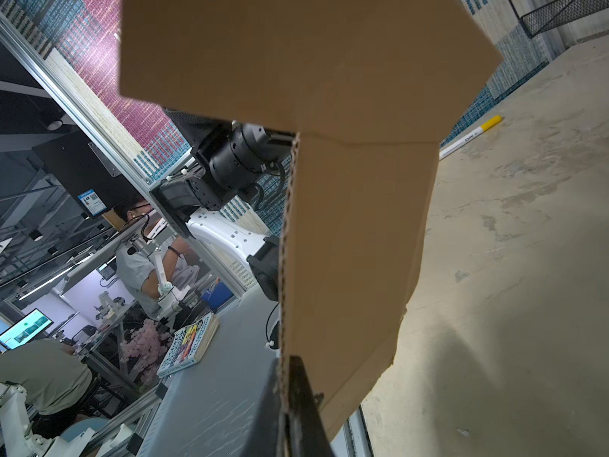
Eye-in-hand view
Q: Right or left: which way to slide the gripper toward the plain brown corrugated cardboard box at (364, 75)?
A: right
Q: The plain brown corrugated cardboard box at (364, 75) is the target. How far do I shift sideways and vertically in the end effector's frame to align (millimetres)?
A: right: 25 mm, up: 90 mm
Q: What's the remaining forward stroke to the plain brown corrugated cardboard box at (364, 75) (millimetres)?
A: 25 mm
